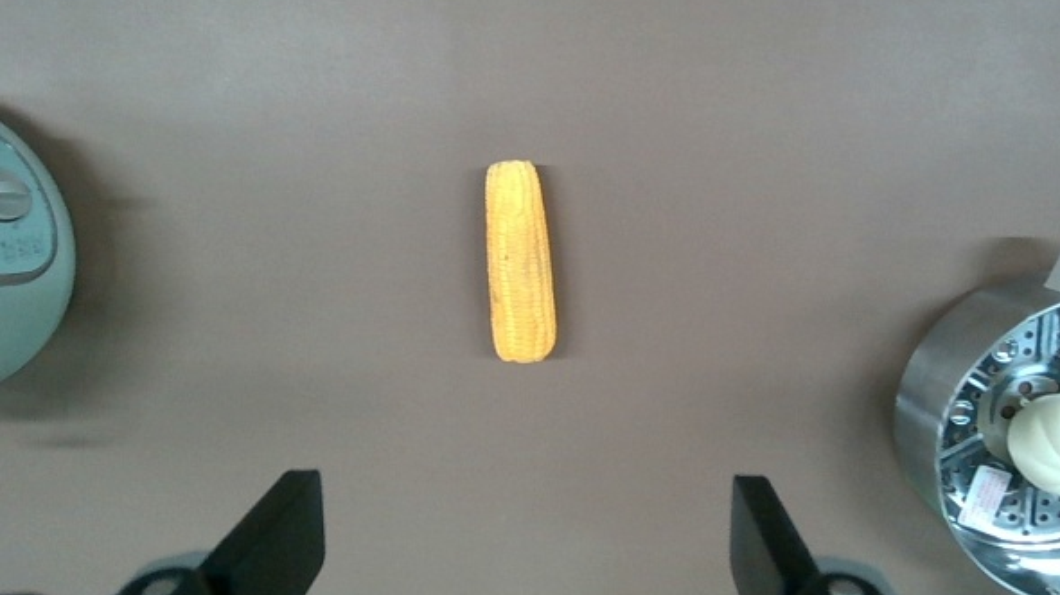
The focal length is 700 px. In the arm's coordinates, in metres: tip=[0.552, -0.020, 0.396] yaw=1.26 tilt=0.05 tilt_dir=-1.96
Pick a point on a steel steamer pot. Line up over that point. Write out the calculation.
Steel steamer pot: pixel (935, 398)
Spot straight below the gripper: (585, 257)
Offset right in the picture ≈ 0.254 m
Offset up in the picture ≈ -0.098 m
Picture right, in the arm's axes = (cos(yaw), sin(yaw)) = (cos(1.26), sin(1.26)) = (0.306, 0.952)
Picture up, in the arm's axes = (-sin(yaw), cos(yaw)) = (-0.952, 0.306)
Move = offset right × picture right + offset up × picture up = 0.254 × (0.306, 0.952) + (-0.098) × (-0.952, 0.306) = (0.171, 0.212) m
New position = tip + move = (0.552, -0.020) + (0.171, 0.212) = (0.723, 0.192) m
Distance to move = √(0.171² + 0.212²) = 0.272 m
Lined up before the move (within 0.02 m)? 0.272 ≥ 0.02, so no
